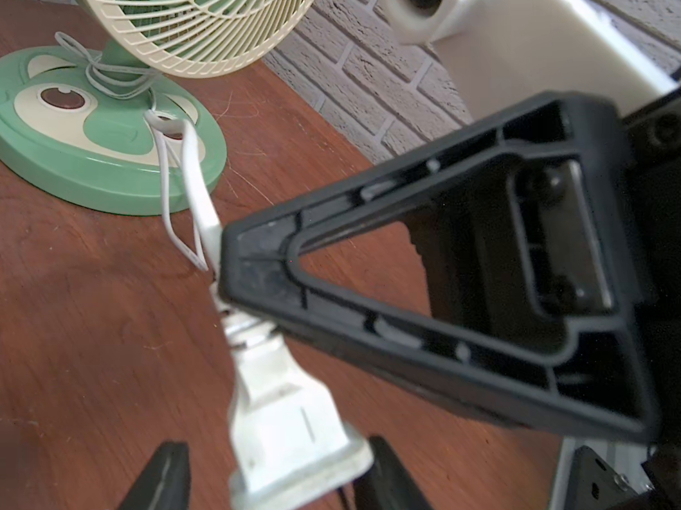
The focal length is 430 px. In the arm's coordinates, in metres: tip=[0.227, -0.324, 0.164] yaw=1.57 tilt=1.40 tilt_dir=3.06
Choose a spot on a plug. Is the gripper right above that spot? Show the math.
Plug: pixel (288, 410)
Spot straight below the gripper: (278, 445)
Error right in the picture ≈ -0.005 m (as if seen from straight overhead; perspective puts the point's pixel right of the landing spot)
Error up in the picture ≈ -0.001 m
Picture right, in the arm's axes = (cos(yaw), sin(yaw)) = (cos(1.57), sin(1.57)) = (0.001, 1.000)
Picture up, in the arm's axes = (-sin(yaw), cos(yaw)) = (-1.000, 0.001)
Move = error right × picture right + error up × picture up = -0.005 × (0.001, 1.000) + (-0.001) × (-1.000, 0.001) = (0.001, -0.005) m
New position = tip + move = (0.227, -0.324) + (0.001, -0.005) = (0.228, -0.329) m
Distance to move = √(0.001² + (-0.005)²) = 0.005 m
Lined up (within 0.02 m)? 0.005 < 0.02, so yes
